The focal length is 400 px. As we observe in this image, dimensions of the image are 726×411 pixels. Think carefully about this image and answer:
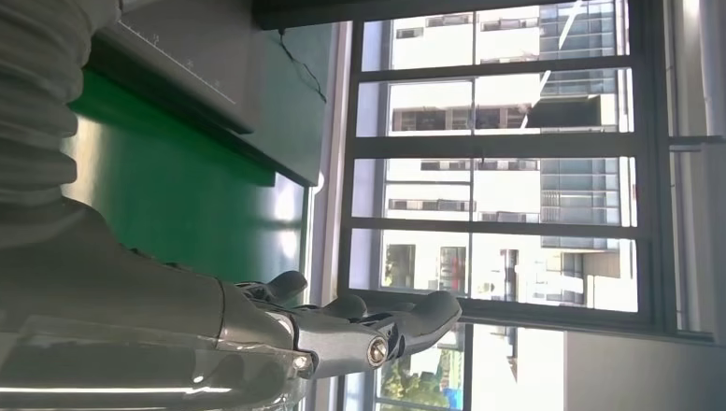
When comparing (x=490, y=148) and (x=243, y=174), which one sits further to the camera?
(x=490, y=148)

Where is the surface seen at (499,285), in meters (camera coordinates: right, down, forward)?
(0.925, 0.543, 2.756)

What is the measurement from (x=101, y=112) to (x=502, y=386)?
9.385ft

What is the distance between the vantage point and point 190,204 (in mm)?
558

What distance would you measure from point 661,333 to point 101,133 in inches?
112.61

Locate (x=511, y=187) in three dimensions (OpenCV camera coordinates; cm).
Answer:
(103.1, -12.7, 282.0)

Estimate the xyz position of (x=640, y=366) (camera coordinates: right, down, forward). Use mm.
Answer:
(1582, 920, 2320)

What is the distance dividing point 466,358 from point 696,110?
2.122 metres

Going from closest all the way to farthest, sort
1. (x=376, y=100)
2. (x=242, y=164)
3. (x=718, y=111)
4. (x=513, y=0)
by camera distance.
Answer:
1. (x=513, y=0)
2. (x=242, y=164)
3. (x=718, y=111)
4. (x=376, y=100)

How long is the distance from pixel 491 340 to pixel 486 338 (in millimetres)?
31

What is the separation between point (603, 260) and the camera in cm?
254.0

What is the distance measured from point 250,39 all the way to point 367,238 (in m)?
2.696

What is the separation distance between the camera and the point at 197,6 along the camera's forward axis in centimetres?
42.4

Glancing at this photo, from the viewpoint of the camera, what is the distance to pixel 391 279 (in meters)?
3.078

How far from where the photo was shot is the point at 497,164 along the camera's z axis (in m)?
2.878

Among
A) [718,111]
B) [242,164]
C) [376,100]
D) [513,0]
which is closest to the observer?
[513,0]

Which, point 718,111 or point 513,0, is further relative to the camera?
point 718,111

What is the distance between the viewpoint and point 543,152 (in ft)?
8.984

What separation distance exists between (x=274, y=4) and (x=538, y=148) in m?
2.587

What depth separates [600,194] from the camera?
2595 mm

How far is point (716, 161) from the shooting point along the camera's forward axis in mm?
2299

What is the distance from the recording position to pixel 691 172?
2.410 metres
